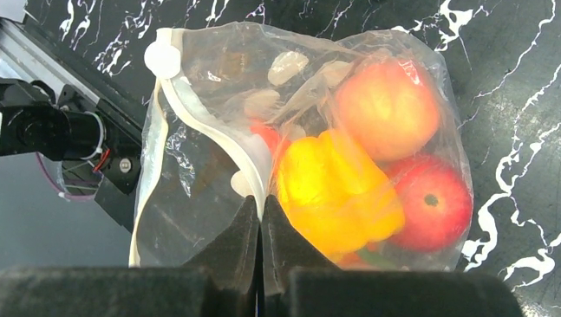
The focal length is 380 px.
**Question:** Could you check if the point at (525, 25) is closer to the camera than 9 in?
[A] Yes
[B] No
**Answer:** [B] No

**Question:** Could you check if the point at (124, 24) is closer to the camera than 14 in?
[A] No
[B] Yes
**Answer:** [A] No

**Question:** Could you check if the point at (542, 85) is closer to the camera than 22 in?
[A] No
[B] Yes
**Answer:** [B] Yes

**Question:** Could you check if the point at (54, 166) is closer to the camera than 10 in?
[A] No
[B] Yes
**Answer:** [A] No

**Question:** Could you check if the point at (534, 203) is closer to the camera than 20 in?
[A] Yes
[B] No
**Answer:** [A] Yes

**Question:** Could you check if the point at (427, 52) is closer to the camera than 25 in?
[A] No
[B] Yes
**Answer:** [B] Yes

